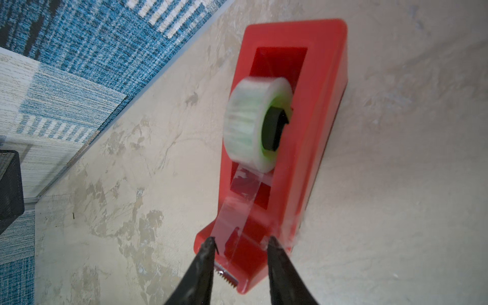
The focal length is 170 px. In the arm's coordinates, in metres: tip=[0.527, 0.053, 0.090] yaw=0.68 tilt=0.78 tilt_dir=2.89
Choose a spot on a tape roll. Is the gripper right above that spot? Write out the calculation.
Tape roll: at (261, 95)
Going straight down, the gripper lands at: (281, 221)
Error right in the picture ~ 0.019 m (measured in the arm's xy plane; from this camera angle, the point appears left of the landing spot)
Error up in the picture ~ 0.074 m
Picture right, in the arm's axes = (cos(yaw), sin(yaw)) = (cos(0.68), sin(0.68)) = (0.778, 0.629)
Picture up, in the arm's axes = (-sin(yaw), cos(yaw)) = (-0.629, 0.778)
Move = error right * picture right + error up * picture up = 0.019 * (0.778, 0.629) + 0.074 * (-0.629, 0.778) = (-0.032, 0.070) m
Target = tip + move = (0.527, 0.053) + (-0.032, 0.070) = (0.495, 0.123) m
Length of the move = sqrt((-0.032)**2 + 0.070**2) = 0.077 m
Lined up (within 0.02 m)? 0.077 >= 0.02, so no
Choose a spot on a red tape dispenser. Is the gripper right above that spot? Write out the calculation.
Red tape dispenser: at (287, 115)
Going straight down, the gripper lands at: (281, 221)
Error right in the picture ~ 0.026 m
Error up in the picture ~ 0.067 m
Picture right, in the arm's axes = (cos(yaw), sin(yaw)) = (cos(0.68), sin(0.68)) = (0.778, 0.629)
Picture up, in the arm's axes = (-sin(yaw), cos(yaw)) = (-0.629, 0.778)
Move = error right * picture right + error up * picture up = 0.026 * (0.778, 0.629) + 0.067 * (-0.629, 0.778) = (-0.022, 0.068) m
Target = tip + move = (0.527, 0.053) + (-0.022, 0.068) = (0.505, 0.121) m
Length of the move = sqrt((-0.022)**2 + 0.068**2) = 0.071 m
Lined up (within 0.02 m)? 0.071 >= 0.02, so no
